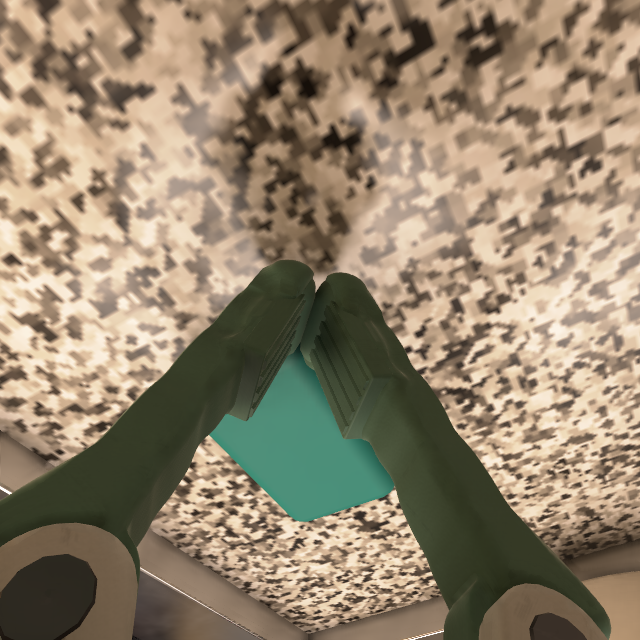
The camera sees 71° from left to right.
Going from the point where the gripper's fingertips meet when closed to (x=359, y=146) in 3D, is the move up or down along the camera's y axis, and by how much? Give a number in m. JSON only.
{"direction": "up", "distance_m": 0.046}

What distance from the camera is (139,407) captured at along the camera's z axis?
0.075 meters

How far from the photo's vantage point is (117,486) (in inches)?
2.49

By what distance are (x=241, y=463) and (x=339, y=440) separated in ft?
0.129

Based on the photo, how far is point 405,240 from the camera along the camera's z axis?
0.488 feet

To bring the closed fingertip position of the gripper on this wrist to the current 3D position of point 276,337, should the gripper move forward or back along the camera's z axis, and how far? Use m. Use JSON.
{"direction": "back", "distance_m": 0.035}

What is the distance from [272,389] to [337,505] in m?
0.073

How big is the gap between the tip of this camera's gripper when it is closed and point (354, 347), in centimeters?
3.3

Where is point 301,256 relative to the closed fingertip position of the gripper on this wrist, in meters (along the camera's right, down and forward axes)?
(-0.002, -0.017, 0.014)

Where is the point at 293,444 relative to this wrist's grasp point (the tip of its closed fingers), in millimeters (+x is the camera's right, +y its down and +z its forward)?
(-6, 50, 30)

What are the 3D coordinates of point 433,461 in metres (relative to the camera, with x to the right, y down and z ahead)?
(0.022, 0.027, 0.086)

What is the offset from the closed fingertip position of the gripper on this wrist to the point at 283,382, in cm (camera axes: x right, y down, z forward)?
(-0.8, 2.5, 1.2)

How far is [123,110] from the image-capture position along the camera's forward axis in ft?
0.400

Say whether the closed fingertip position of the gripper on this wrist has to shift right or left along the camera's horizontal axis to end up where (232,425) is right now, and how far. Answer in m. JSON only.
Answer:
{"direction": "left", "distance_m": 0.027}

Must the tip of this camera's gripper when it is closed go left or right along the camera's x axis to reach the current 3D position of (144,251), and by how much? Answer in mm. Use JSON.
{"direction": "left", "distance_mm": 53}

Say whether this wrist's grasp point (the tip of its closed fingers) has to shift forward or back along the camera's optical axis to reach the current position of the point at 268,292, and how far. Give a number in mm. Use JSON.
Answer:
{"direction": "back", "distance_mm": 21}

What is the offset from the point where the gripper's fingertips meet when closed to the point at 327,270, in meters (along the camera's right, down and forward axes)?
(0.006, -0.013, 0.018)

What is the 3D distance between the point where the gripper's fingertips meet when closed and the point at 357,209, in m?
0.035

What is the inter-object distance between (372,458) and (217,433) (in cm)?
6.1

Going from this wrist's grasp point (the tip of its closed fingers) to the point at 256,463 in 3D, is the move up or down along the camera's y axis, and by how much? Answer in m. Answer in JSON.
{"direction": "down", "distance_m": 0.059}
